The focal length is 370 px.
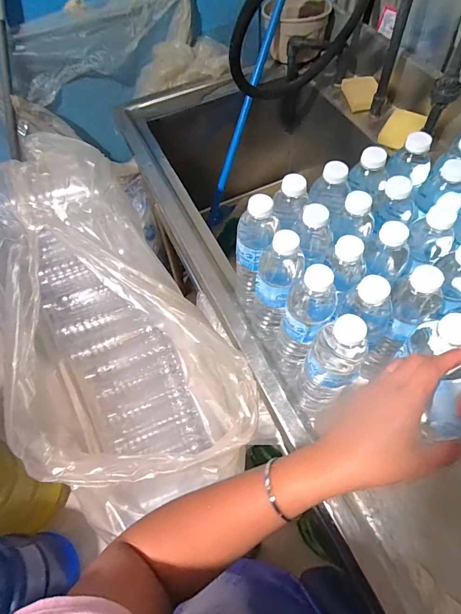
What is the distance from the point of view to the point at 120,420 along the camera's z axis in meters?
0.81

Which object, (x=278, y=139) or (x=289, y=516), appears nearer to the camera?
(x=289, y=516)

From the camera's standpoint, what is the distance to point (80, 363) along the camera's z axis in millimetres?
791

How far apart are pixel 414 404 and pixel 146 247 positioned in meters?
0.47

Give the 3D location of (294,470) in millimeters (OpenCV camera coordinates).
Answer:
(56, 144, 324)

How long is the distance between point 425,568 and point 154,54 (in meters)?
1.26

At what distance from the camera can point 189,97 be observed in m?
0.95

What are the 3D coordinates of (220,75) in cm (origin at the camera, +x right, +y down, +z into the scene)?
(-2.6, -60.5, 95.8)

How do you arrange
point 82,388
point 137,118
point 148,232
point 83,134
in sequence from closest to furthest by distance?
point 82,388, point 137,118, point 83,134, point 148,232

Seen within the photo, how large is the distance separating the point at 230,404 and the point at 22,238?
16.91 inches

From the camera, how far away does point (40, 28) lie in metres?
0.89

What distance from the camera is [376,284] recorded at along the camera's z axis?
39.5cm

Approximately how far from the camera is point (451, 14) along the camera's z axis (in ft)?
2.40

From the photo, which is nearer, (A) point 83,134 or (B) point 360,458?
(B) point 360,458

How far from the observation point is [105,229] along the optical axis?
0.60 meters

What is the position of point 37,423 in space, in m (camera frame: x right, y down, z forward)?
(-0.307, 0.186, 0.586)

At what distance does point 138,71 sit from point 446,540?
124.7 cm

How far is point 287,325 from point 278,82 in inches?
33.40

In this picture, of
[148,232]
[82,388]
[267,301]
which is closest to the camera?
[267,301]

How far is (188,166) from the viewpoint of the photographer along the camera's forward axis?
1.03m

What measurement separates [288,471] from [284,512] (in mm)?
32

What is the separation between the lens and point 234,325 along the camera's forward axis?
23.64 inches

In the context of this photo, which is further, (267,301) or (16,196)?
(16,196)
